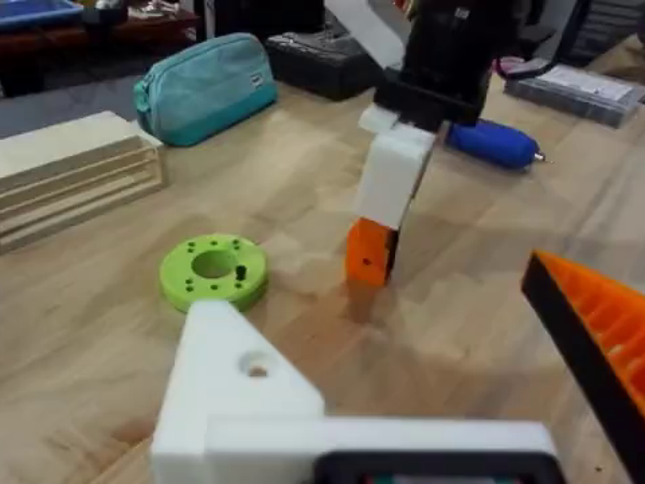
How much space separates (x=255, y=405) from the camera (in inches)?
4.08

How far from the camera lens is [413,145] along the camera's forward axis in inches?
12.55

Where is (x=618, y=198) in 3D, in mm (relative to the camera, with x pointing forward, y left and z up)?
(579, -345, 51)

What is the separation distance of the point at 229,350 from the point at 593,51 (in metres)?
1.943

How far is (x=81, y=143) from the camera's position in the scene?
49.4 centimetres

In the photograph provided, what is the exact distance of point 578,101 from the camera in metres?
0.765

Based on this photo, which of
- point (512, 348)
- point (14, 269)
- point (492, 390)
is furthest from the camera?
point (14, 269)

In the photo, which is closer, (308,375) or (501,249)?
(308,375)

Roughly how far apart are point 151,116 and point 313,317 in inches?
13.51

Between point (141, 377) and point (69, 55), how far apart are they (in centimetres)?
135.9

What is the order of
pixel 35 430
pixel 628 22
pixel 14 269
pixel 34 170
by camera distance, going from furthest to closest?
pixel 628 22 > pixel 34 170 > pixel 14 269 > pixel 35 430

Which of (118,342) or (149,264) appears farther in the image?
(149,264)

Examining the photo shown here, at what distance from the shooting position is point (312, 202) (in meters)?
0.529

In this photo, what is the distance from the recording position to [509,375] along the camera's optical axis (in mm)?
361

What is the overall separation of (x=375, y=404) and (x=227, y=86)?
47.8 centimetres

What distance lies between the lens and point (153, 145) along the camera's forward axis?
0.506m

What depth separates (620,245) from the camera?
0.502 m

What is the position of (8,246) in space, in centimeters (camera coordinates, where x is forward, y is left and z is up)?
(43.2, 28.2, -0.4)

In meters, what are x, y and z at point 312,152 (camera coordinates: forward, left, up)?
(0.622, 0.013, 0.113)

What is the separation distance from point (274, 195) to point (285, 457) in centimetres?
45.8

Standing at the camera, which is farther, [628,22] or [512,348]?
[628,22]

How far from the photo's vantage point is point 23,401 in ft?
1.035

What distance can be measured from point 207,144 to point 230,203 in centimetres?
14.6
